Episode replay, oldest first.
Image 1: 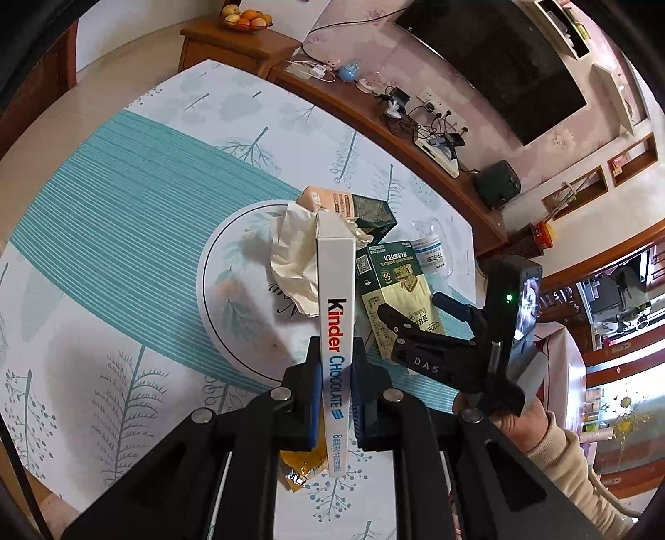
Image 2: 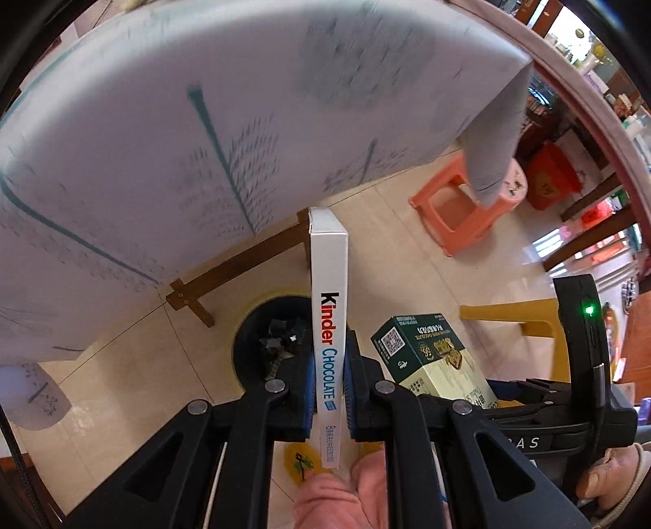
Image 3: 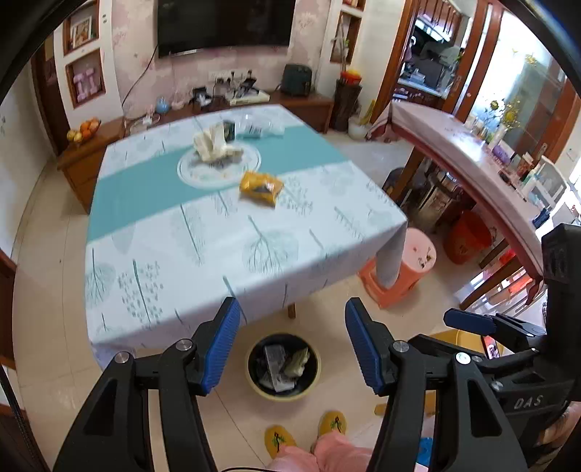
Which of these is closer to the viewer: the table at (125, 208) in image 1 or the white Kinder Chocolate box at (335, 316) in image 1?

It's the white Kinder Chocolate box.

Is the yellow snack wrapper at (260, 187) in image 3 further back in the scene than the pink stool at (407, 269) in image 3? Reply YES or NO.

NO

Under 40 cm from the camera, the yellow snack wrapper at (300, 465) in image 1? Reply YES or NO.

YES

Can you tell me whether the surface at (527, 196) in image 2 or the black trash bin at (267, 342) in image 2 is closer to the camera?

The black trash bin at (267, 342) in image 2 sits closer.

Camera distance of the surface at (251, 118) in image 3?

Roughly 64.1 cm.

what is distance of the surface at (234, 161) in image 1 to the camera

Its depth is about 25.6 cm.

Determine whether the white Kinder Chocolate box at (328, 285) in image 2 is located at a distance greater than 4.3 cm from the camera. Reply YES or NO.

YES

